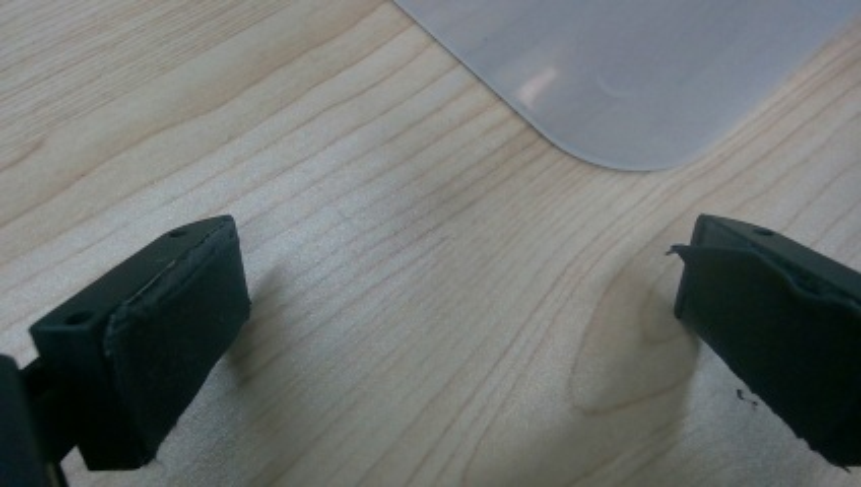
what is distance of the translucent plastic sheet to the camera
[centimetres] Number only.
12.1
